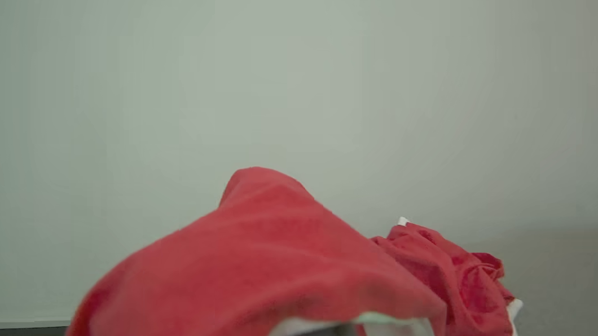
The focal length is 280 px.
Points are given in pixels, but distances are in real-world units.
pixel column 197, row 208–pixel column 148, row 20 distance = 41.6 cm.
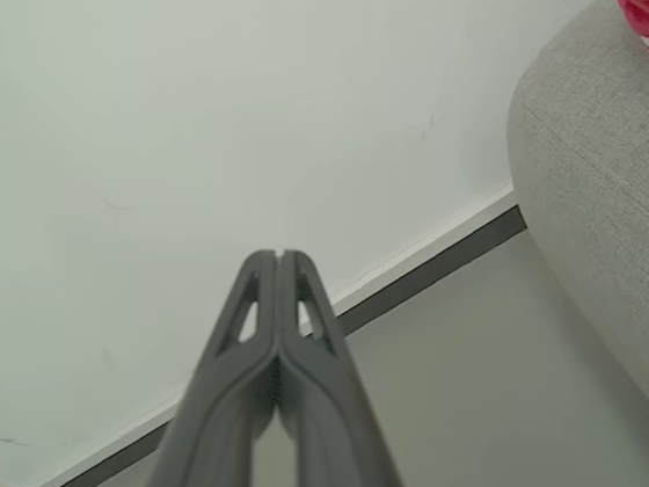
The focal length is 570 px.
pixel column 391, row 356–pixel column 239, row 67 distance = 43.1 cm.
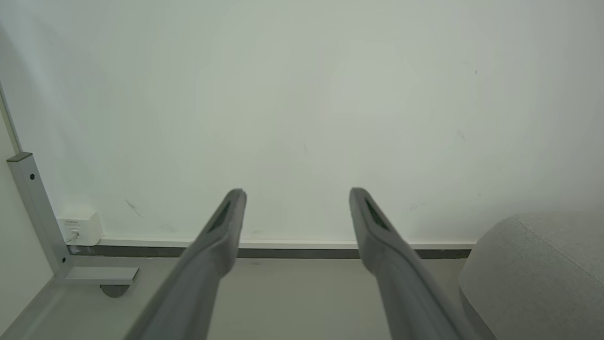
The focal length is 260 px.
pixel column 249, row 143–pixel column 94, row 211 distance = 47.8 cm.
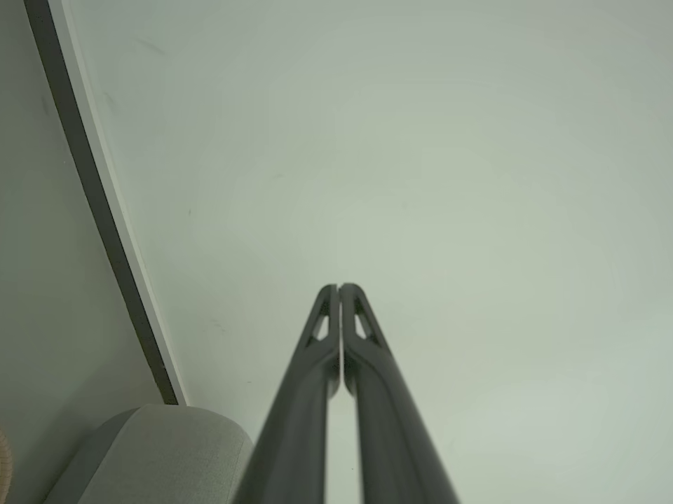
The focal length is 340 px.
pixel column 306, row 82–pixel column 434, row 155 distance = 25.0 cm.
